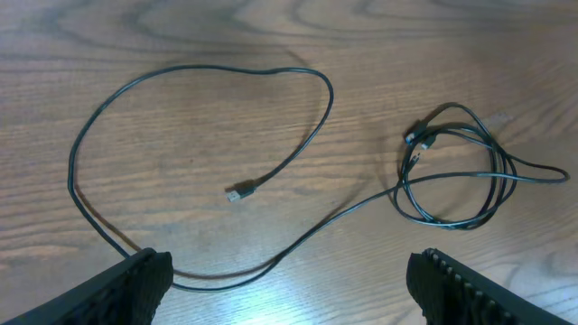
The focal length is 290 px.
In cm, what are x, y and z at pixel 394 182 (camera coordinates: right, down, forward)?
(14.3, 2.8, 40.8)

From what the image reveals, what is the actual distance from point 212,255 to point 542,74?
615mm

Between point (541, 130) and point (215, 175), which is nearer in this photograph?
point (215, 175)

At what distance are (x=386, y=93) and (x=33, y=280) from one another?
0.472 metres

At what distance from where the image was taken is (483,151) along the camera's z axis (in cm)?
45.4

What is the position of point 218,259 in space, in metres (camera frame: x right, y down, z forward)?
(-0.085, 0.112, 0.338)

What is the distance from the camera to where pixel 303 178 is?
37.6cm

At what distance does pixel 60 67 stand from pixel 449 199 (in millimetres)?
524

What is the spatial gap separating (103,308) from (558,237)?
2.063ft

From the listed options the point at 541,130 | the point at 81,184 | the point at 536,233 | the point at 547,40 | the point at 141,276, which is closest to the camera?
the point at 141,276

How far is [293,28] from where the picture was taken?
1.309ft

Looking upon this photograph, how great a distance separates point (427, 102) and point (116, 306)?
0.461 meters

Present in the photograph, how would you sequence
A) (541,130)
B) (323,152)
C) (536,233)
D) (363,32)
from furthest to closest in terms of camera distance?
(541,130) → (536,233) → (363,32) → (323,152)

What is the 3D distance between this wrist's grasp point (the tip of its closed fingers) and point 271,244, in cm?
26.9

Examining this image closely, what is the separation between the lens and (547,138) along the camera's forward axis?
1.611 ft

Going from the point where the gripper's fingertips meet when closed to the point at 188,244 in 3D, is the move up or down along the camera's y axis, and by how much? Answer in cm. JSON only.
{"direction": "down", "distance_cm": 5.9}

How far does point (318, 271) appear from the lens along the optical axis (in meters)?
0.366

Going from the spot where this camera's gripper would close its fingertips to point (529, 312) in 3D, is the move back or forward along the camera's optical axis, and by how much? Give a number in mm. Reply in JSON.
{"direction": "back", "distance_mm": 38}

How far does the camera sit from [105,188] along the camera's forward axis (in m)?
0.318

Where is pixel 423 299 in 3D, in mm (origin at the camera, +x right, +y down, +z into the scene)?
(42, 44, 94)

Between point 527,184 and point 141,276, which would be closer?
point 141,276

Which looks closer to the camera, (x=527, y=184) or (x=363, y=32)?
(x=363, y=32)

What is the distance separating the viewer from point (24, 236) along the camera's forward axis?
295 mm

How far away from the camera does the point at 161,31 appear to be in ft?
1.162

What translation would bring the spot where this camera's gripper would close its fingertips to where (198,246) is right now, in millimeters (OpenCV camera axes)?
(-105, 63, 239)

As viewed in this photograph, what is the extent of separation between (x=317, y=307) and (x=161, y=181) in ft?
0.790

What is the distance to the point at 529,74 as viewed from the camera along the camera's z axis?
500 mm
